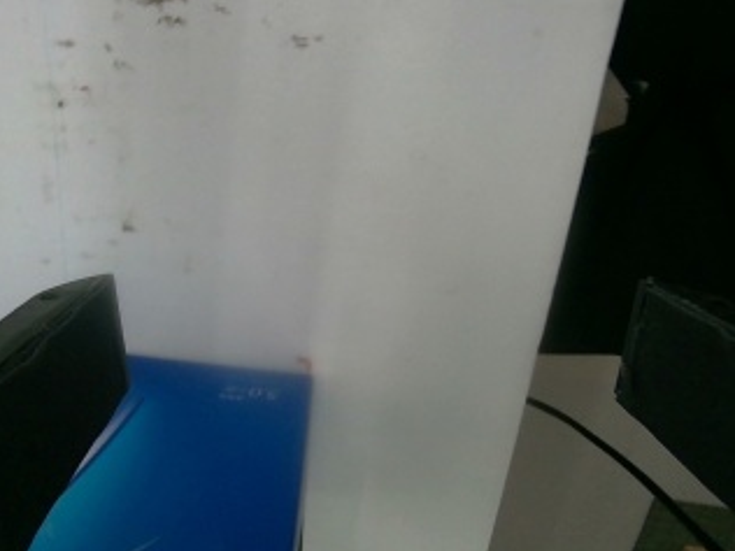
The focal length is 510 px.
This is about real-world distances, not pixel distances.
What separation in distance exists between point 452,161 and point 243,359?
0.574 ft

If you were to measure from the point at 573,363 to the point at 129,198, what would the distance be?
1.015m

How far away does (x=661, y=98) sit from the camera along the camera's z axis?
452 millimetres

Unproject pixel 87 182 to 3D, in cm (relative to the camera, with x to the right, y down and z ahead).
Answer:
(-16.2, -5.4, 27.7)

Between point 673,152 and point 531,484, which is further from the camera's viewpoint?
point 531,484

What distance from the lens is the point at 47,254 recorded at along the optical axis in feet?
0.948

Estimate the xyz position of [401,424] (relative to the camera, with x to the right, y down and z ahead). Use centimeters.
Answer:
(2.2, 9.9, 33.8)

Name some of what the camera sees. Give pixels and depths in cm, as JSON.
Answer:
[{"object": "blue box", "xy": [189, 461], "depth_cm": 23.1}, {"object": "white board", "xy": [294, 170], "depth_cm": 28.3}]

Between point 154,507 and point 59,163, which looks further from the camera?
point 59,163

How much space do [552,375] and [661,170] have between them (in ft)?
2.443

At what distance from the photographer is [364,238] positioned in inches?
11.73

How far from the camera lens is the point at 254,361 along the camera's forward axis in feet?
1.043

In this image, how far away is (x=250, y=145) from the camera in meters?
0.277

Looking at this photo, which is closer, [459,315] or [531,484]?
[459,315]

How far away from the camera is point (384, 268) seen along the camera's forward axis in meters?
0.304

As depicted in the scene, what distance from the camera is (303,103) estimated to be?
27.3cm

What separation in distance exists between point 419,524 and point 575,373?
33.00 inches

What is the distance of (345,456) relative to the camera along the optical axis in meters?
0.344
